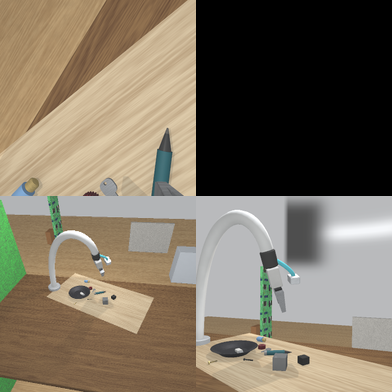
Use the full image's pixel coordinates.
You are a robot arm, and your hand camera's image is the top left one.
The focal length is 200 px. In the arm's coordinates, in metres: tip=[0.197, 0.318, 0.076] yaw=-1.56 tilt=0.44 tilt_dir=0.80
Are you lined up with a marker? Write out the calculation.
Marker: at (163, 161)
Where the gripper would land: (124, 149)
Offset right in the picture ≈ 0.042 m
Offset up in the picture ≈ -0.008 m
Picture right, in the arm's axes = (cos(yaw), sin(yaw)) = (cos(-1.56), sin(-1.56)) = (0.011, -1.000)
Picture up, in the arm's axes = (-sin(yaw), cos(yaw)) = (1.000, 0.011)
Move = offset right × picture right + offset up × picture up = 0.042 × (0.011, -1.000) + (-0.008) × (1.000, 0.011) = (-0.008, -0.042) m
Goal = tip + move = (0.197, 0.318) + (-0.008, -0.042) = (0.189, 0.276) m
Length of the move = √((-0.008)² + (-0.042)²) = 0.043 m
Lined up (within 0.02 m)? 0.043 ≥ 0.02, so no
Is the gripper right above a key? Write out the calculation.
Key: at (109, 187)
Where the gripper would land: (124, 149)
Offset right in the picture ≈ -0.018 m
Offset up in the picture ≈ -0.045 m
Picture right, in the arm's axes = (cos(yaw), sin(yaw)) = (cos(-1.56), sin(-1.56)) = (0.011, -1.000)
Picture up, in the arm's axes = (-sin(yaw), cos(yaw)) = (1.000, 0.011)
Move = offset right × picture right + offset up × picture up = -0.018 × (0.011, -1.000) + (-0.045) × (1.000, 0.011) = (-0.045, 0.018) m
Goal = tip + move = (0.197, 0.318) + (-0.045, 0.018) = (0.152, 0.336) m
Length of the move = √((-0.045)² + 0.018²) = 0.048 m
Lined up (within 0.02 m)? 0.048 ≥ 0.02, so no
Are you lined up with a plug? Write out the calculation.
Plug: at (27, 188)
Where the gripper would land: (124, 149)
Offset right in the picture ≈ -0.121 m
Offset up in the picture ≈ -0.053 m
Picture right, in the arm's axes = (cos(yaw), sin(yaw)) = (cos(-1.56), sin(-1.56)) = (0.011, -1.000)
Picture up, in the arm's axes = (-sin(yaw), cos(yaw)) = (1.000, 0.011)
Move = offset right × picture right + offset up × picture up = -0.121 × (0.011, -1.000) + (-0.053) × (1.000, 0.011) = (-0.054, 0.120) m
Goal = tip + move = (0.197, 0.318) + (-0.054, 0.120) = (0.143, 0.438) m
Length of the move = √((-0.054)² + 0.120²) = 0.132 m
Lined up (within 0.02 m)? 0.132 ≥ 0.02, so no
